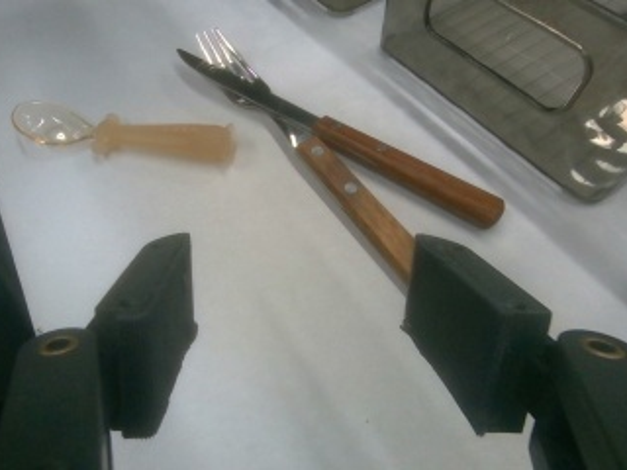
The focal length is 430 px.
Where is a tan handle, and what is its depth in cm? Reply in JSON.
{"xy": [465, 200], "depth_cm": 19.1}
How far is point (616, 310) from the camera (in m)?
0.172
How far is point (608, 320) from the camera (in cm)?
17.0
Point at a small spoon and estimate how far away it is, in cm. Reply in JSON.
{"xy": [44, 122], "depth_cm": 25.8}
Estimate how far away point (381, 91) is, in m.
0.245
